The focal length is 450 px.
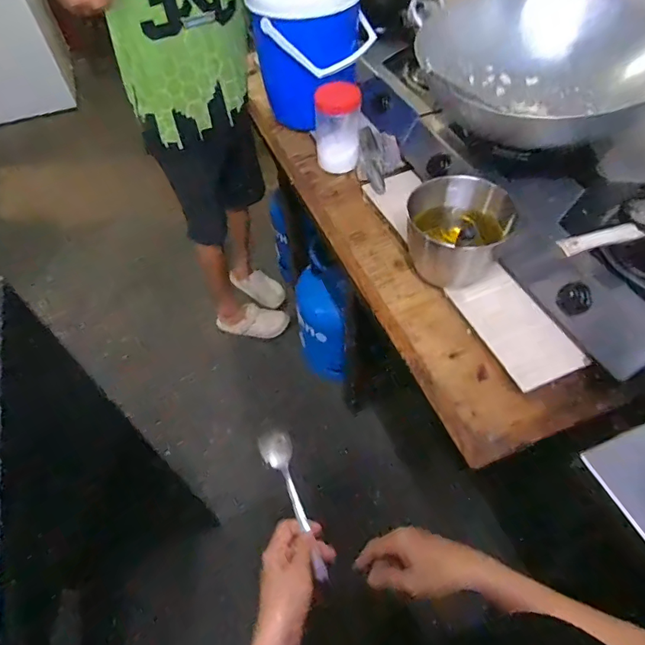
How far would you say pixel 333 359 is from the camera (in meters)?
1.474

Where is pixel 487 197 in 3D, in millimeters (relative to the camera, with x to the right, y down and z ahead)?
(303, -230, 825)

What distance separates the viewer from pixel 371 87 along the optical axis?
1204mm

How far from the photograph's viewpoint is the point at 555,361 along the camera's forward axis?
0.757m

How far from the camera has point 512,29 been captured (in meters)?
1.031

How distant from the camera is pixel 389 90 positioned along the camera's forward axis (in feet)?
3.797

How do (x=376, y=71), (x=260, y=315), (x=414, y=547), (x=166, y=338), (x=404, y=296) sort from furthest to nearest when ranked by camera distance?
(x=166, y=338)
(x=260, y=315)
(x=376, y=71)
(x=404, y=296)
(x=414, y=547)

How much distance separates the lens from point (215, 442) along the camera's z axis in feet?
6.235

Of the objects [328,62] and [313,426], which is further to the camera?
[313,426]

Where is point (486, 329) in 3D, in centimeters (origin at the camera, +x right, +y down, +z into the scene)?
(28.8, 1.3, 79.1)

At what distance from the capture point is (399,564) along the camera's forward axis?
1.505 ft

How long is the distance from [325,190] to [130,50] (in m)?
0.573

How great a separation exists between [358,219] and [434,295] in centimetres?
27.1

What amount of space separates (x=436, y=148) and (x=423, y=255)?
34.1cm

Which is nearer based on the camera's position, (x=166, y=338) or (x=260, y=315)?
(x=260, y=315)

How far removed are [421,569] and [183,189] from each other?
117.9 centimetres

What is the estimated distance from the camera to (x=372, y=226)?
1000 mm

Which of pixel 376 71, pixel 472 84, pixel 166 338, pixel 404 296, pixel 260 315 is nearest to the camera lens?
pixel 404 296

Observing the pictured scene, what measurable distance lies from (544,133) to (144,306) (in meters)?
2.186

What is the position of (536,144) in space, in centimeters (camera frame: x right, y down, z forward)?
(42.7, -35.6, 89.7)

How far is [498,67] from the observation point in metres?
1.104

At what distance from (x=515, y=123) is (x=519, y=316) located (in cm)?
40.5

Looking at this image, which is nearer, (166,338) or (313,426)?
(313,426)
